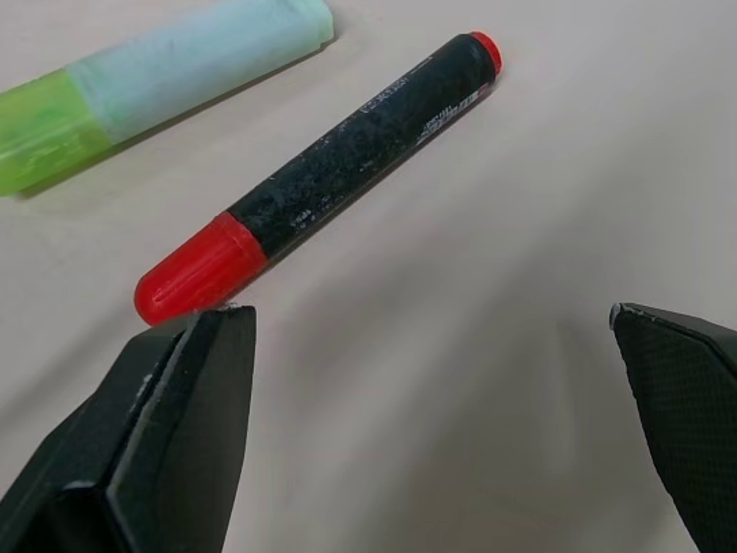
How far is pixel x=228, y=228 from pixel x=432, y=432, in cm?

My estimate is 6.3 cm.

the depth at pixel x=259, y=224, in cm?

It's 12.2 cm away.

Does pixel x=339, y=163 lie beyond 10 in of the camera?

no

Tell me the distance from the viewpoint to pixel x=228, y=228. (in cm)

Around 12.1 cm.

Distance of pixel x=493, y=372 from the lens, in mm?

It's 120 mm away.

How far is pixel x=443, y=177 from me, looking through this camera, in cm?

14.4 cm, roughly.

